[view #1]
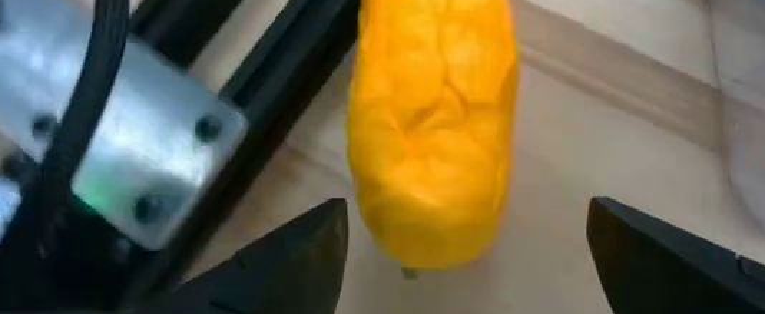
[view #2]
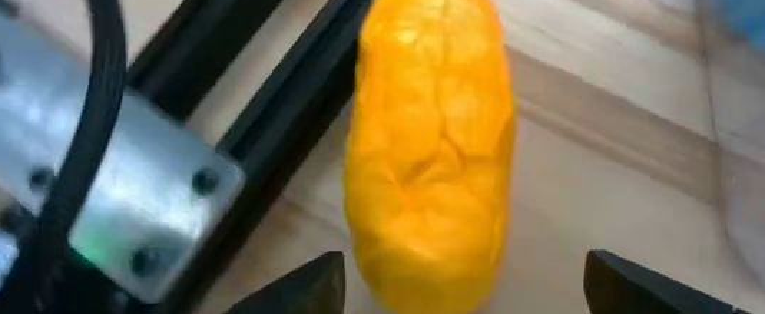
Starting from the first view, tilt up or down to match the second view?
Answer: up
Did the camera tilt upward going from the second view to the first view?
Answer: no
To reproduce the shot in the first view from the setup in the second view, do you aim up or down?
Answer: down
